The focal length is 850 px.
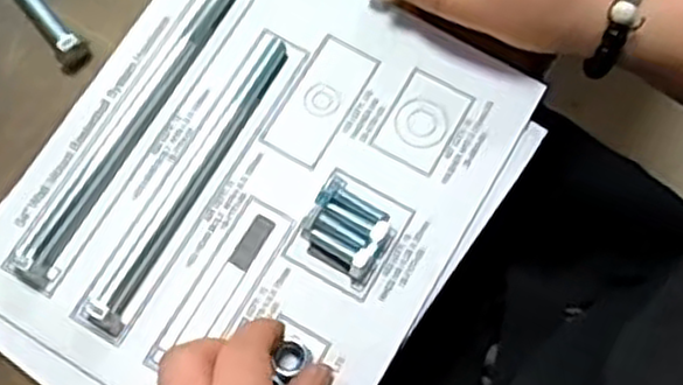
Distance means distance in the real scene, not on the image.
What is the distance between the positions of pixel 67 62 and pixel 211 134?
85 millimetres

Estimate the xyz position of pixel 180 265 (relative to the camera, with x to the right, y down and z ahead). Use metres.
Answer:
(-0.073, 0.033, 0.383)

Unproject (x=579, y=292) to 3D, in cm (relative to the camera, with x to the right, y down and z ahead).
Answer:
(12.5, 5.3, 45.1)

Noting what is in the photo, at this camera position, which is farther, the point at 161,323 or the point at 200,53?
the point at 200,53

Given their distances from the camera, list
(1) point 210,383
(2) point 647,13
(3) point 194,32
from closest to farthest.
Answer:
(1) point 210,383 < (2) point 647,13 < (3) point 194,32

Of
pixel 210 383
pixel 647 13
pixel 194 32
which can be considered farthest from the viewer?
pixel 194 32

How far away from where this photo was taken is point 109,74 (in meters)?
0.413

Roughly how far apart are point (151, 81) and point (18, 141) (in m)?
0.072

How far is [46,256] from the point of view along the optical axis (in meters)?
0.380

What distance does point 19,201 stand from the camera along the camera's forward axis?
39.3 centimetres

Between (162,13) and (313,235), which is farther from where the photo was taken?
(162,13)

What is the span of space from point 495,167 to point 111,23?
0.205 meters

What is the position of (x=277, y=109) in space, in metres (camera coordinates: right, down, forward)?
(-0.031, -0.040, 0.405)

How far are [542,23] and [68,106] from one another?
0.229 m

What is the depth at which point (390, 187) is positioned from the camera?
0.393 metres

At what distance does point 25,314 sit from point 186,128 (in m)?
0.112

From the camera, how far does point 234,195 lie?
1.289 ft

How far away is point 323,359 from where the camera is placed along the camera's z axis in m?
0.370

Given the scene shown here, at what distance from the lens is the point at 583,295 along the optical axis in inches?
17.64

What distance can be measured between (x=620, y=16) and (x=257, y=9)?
0.557 ft

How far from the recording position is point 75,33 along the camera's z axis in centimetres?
42.1

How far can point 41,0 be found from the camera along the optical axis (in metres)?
0.423

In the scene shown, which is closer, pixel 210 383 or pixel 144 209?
pixel 210 383
